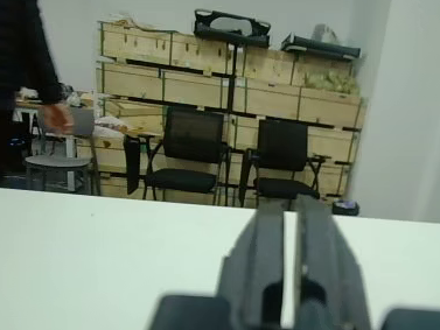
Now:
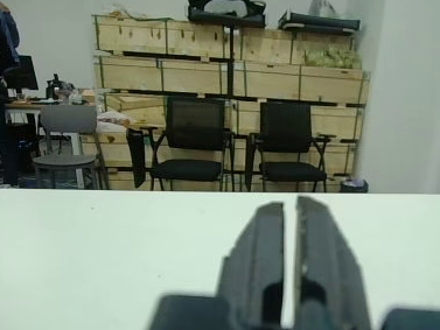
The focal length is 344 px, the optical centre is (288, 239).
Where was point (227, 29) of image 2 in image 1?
[231, 46]
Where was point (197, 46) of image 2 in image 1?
[201, 60]
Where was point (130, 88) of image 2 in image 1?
[130, 95]
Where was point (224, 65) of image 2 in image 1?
[226, 81]
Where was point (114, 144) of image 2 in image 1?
[110, 149]
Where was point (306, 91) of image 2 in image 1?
[304, 112]
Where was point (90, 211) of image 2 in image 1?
[89, 218]
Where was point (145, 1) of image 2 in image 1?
[152, 13]
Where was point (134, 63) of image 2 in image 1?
[137, 71]
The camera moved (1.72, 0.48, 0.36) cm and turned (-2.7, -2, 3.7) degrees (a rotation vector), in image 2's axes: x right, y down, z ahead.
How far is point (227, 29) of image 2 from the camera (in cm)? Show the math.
Match in image 1: (231, 46)
Lens distortion: small
Without the rotation = (231, 46) rotated by (2.7, 2, -3.7) degrees = (229, 29)
Parallax in x = 229 - 227 = 2 px, too small to triangulate
Depth ≈ 240.9 cm
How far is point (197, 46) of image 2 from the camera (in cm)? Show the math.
Match in image 1: (201, 60)
Lens distortion: small
Without the rotation = (201, 60) rotated by (2.7, 2, -3.7) degrees = (200, 46)
Parallax in x = 200 - 197 = 3 px, too small to triangulate
Depth ≈ 242.7 cm
